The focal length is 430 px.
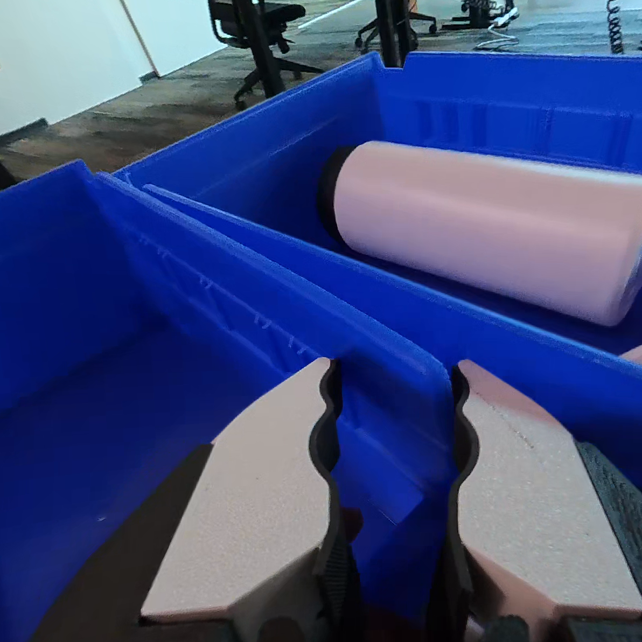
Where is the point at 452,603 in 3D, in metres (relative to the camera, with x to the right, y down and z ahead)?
(0.025, 0.054, 0.071)

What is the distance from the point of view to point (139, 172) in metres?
0.289

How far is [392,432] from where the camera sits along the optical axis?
5.40 inches

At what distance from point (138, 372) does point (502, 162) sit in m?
0.257

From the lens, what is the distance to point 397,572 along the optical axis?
13.3cm

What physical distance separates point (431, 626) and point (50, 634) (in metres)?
0.123

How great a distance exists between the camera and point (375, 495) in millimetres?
179

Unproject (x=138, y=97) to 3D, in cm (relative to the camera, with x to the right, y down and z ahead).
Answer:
(-147.2, -183.5, 448.4)

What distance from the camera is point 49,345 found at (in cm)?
31.7

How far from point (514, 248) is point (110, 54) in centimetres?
516.4

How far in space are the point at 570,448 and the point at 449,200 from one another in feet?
0.639

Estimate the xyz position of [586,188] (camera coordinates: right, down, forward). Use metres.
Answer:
(0.132, -0.065, 0.208)

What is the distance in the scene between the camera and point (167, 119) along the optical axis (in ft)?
12.297

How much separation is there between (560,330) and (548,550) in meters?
0.197

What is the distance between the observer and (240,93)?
3451 mm

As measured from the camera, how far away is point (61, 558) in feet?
0.696

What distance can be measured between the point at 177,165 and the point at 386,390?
22.6cm

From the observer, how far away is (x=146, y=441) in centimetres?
25.6
